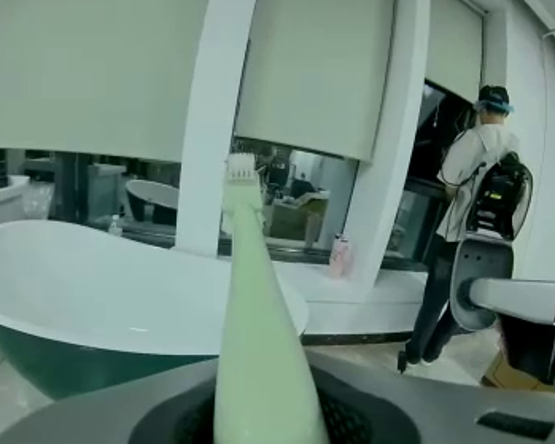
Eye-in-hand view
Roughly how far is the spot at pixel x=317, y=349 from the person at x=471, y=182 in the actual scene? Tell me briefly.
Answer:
121.2 cm or so.
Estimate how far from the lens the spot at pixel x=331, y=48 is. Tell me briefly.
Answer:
110.6 cm from the camera.
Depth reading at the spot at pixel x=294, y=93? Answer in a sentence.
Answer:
Its depth is about 114.3 cm.
